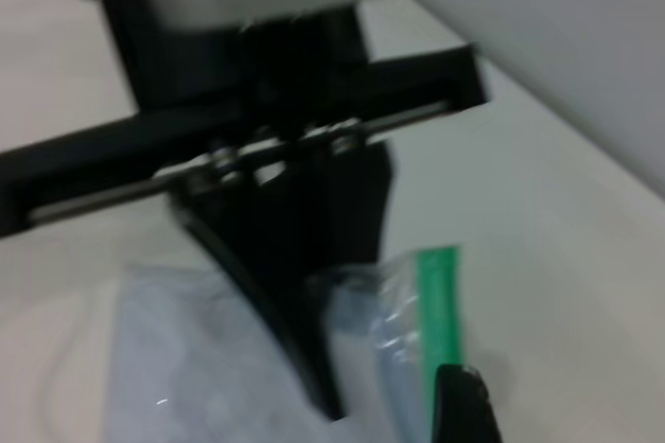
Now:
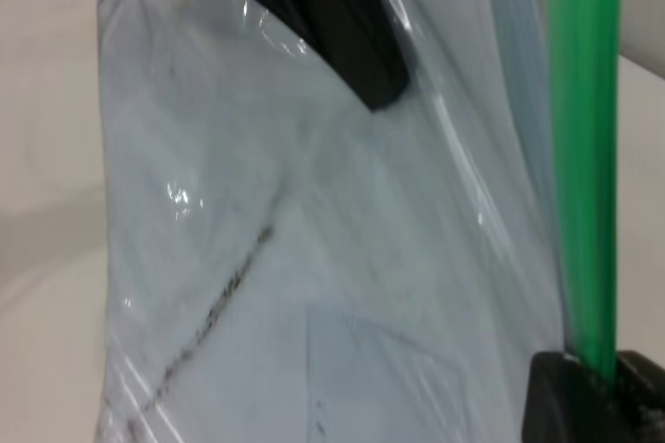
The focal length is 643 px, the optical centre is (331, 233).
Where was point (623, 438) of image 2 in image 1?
on the gripper
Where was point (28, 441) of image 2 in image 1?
out of view
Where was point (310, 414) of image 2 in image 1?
out of view
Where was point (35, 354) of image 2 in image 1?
[15, 412]
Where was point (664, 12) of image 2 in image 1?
[618, 127]
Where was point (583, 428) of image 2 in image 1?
on the gripper
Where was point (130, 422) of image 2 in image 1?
out of view
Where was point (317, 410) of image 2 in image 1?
out of view
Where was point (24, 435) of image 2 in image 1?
out of view
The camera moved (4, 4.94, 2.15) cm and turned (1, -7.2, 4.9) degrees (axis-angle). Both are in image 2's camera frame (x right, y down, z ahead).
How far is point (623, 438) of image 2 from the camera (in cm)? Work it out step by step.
In image 1: it moves with the camera, so can't triangulate
Depth by eye ≈ 9.6 cm
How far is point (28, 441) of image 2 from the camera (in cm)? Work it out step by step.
In image 1: out of view, so can't triangulate
Depth by eye ≈ 30.8 cm
